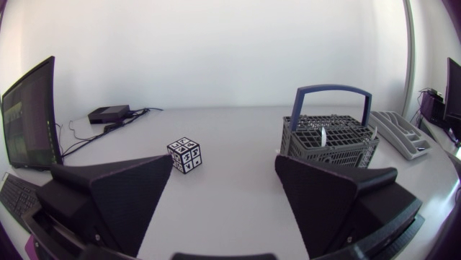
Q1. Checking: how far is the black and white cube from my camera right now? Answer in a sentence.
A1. The camera is 37 cm from the black and white cube.

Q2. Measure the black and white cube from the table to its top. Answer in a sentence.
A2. It's 6 cm tall.

